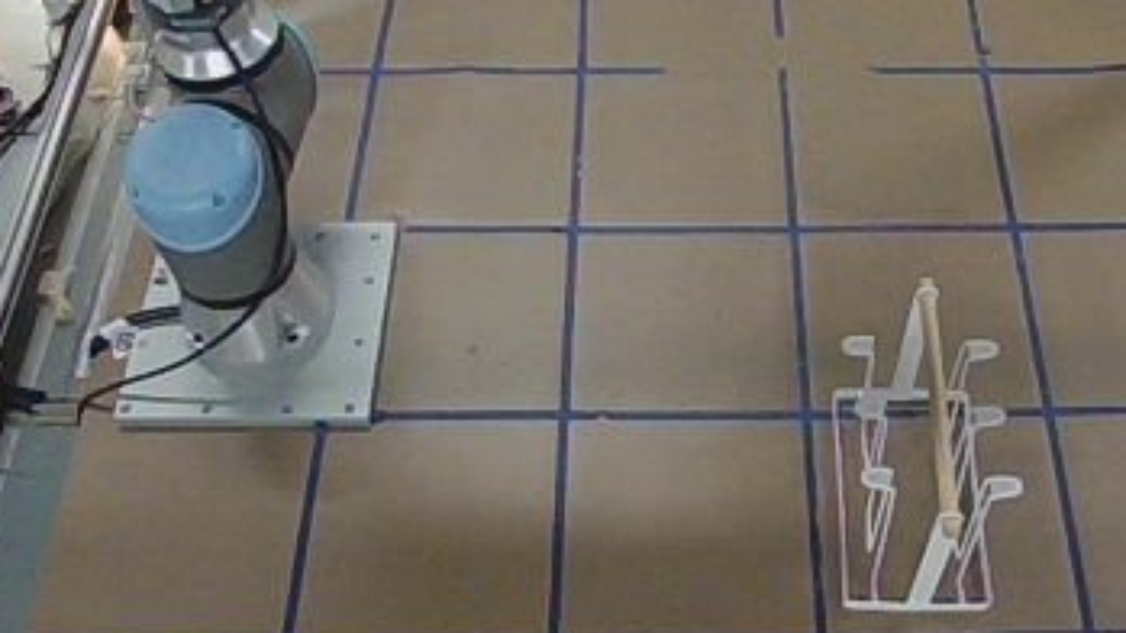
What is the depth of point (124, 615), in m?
1.078
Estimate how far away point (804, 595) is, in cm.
108.1
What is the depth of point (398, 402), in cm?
119.0
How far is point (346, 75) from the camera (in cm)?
141.5
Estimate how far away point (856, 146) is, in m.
1.355
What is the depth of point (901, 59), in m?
1.432
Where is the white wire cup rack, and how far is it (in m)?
(914, 508), 1.112 m
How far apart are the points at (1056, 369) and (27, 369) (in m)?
1.852
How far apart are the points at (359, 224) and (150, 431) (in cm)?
31.1
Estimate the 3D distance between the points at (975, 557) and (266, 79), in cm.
78.2
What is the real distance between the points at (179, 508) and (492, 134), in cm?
54.9
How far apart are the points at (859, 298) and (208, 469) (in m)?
0.677
